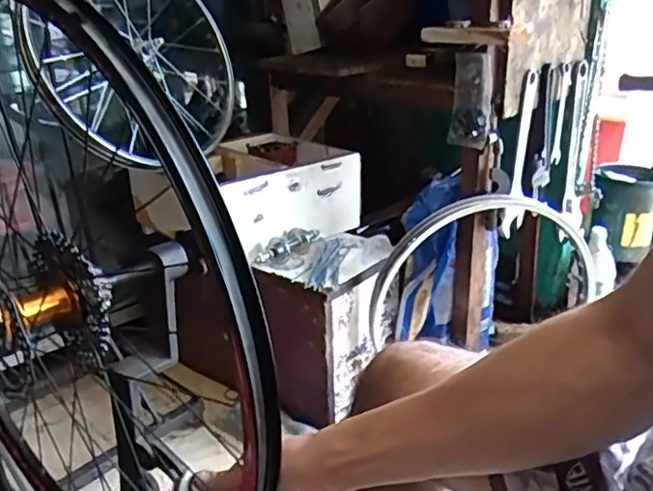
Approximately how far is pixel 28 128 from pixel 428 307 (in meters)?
0.921

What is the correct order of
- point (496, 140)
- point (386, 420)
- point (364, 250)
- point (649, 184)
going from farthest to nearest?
point (649, 184)
point (364, 250)
point (496, 140)
point (386, 420)

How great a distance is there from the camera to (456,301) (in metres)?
1.151

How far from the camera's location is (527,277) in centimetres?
140.9

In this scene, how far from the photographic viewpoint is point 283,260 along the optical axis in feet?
3.573

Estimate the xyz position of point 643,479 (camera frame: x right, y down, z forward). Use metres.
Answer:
(0.210, 0.155, 0.408)

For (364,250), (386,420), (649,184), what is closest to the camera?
(386,420)

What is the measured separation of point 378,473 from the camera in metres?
0.456

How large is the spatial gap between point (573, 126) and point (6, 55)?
3.384 ft

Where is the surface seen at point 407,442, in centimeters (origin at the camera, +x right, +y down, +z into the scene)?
(5.7, 13.9, 43.5)

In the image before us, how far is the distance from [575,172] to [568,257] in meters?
0.208

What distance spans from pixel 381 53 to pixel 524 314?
0.652 metres

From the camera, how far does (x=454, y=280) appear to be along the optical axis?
3.777ft

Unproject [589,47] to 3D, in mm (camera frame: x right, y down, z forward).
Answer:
(483, -362, 1131)

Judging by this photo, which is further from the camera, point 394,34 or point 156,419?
point 394,34

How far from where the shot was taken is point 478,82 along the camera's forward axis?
0.981m

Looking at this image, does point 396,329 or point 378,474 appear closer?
point 378,474

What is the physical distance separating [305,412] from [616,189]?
0.882 meters

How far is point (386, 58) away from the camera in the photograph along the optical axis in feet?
3.918

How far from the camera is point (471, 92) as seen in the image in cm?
99.0

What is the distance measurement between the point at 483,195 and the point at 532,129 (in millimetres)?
146

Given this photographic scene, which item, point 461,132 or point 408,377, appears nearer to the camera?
point 408,377

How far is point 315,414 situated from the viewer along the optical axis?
42.59 inches
